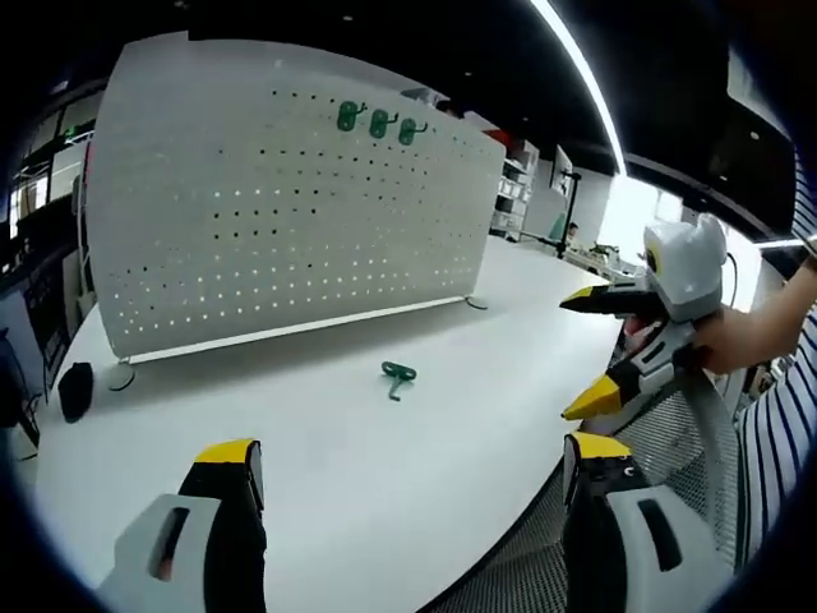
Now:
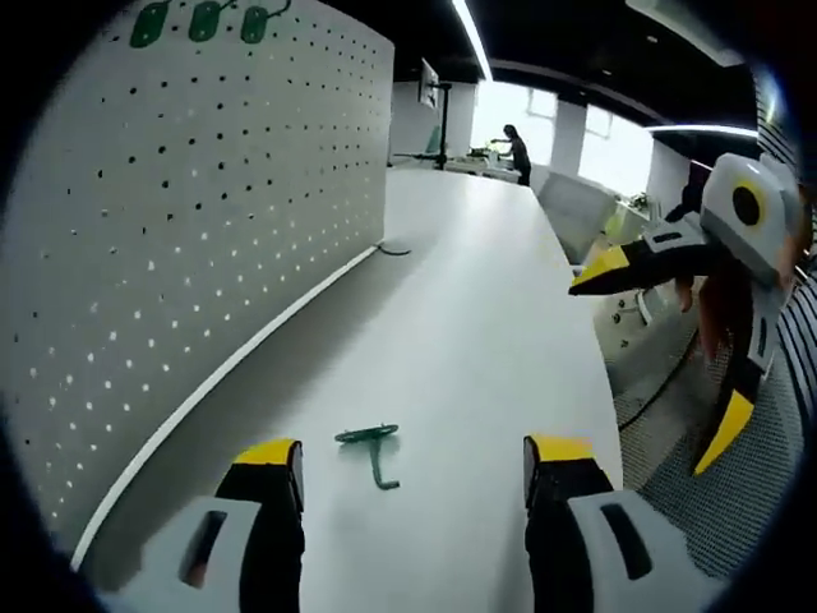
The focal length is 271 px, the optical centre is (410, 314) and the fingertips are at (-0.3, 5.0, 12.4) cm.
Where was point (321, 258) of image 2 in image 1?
[409, 290]
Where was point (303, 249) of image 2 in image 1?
[392, 279]
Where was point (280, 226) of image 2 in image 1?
[376, 259]
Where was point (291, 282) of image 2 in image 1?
[375, 297]
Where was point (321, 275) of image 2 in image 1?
[406, 301]
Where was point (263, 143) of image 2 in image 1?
[380, 203]
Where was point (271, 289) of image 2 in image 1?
[358, 295]
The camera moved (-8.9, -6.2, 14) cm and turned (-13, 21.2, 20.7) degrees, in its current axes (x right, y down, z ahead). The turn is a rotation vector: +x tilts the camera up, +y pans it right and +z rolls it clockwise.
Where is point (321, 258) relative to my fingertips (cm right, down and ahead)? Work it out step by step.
In image 1: (409, 290)
Lens distortion: too large to triangulate
Depth ≈ 31.9 cm
Right of the camera ≈ -11.2 cm
Down from the camera ≈ -7.0 cm
From the fingertips = (right, down, depth) - fingertips = (-11.2, -7.0, 31.9) - (-0.3, 5.0, 12.4) = (-10.9, -12.0, 19.5) cm
Between the fingers? no
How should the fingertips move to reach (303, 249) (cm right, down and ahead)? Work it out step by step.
In image 1: (392, 279)
Lens distortion: too large to triangulate
Depth ≈ 28.1 cm
Right of the camera ≈ -12.1 cm
Down from the camera ≈ -7.3 cm
From the fingertips = (right, down, depth) - fingertips = (-12.1, -7.3, 28.1) - (-0.3, 5.0, 12.4) = (-11.8, -12.3, 15.7) cm
Between the fingers? no
